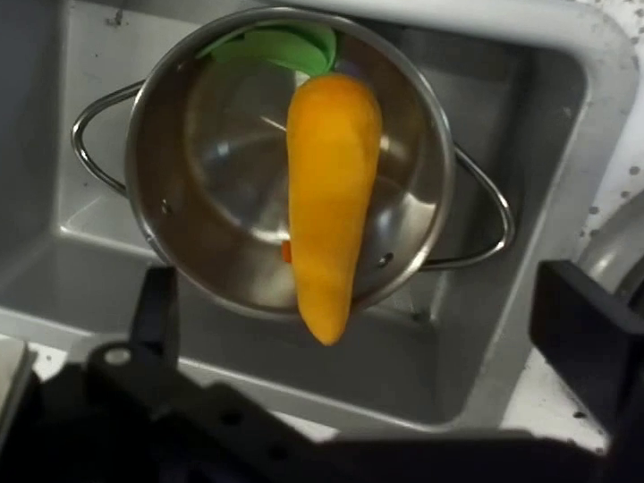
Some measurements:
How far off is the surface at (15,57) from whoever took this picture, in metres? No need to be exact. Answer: That's 0.26 m.
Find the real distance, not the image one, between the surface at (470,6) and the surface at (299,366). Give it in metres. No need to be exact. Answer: approx 0.16 m
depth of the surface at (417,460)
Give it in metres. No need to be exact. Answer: I'd say 0.09 m.
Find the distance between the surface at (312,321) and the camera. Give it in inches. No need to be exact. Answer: Its depth is about 11 in.
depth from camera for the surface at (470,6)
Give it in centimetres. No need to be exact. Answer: 20 cm or so.
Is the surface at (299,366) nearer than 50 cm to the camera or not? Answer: yes
